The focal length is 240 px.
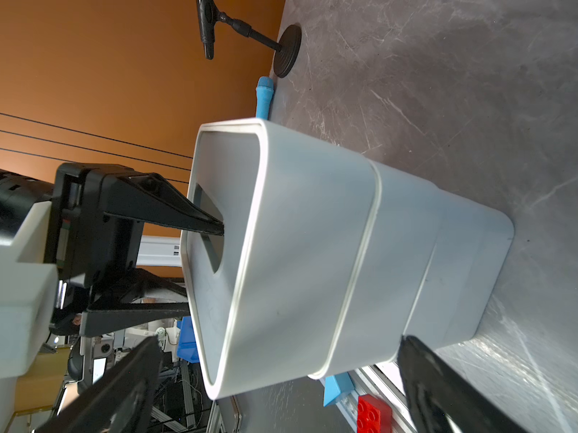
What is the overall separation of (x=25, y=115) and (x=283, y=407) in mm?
820

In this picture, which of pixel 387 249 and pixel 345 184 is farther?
pixel 387 249

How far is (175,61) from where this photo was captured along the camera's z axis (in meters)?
0.634

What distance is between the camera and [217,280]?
0.436 feet

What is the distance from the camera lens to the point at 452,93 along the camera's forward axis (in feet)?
0.884

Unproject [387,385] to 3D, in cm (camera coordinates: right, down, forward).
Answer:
(11.8, 19.0, 30.2)

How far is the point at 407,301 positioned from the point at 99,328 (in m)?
0.202

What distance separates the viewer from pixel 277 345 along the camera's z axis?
11.3cm

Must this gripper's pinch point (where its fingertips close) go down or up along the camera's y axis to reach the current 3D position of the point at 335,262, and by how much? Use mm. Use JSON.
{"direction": "up", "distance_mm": 29}

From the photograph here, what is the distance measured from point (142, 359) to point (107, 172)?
0.122 metres

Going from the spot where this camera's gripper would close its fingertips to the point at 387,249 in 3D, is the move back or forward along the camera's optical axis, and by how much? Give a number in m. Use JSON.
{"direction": "forward", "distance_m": 0.033}

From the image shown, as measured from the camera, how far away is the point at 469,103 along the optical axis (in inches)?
10.00

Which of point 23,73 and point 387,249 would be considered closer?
point 387,249

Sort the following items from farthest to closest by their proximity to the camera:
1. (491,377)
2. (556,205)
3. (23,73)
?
(23,73) → (491,377) → (556,205)

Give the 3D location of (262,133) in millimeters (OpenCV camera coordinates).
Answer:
(-11, -30, 94)

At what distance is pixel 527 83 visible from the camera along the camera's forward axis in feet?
0.716

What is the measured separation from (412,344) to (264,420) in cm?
56.8

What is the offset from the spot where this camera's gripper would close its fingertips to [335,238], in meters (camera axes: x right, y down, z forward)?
(0.024, -0.040, 0.016)

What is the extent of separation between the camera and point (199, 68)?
0.664 m

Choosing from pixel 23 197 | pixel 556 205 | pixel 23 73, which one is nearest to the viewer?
pixel 23 197

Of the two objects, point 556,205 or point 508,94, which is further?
point 508,94

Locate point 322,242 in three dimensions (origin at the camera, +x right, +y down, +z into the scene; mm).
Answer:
(14, 11, 108)

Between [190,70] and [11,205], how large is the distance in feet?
2.075

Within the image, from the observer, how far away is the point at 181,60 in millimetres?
640

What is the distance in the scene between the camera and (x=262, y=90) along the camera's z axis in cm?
64.5

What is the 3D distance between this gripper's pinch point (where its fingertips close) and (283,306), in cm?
1.7

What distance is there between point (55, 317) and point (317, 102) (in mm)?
480
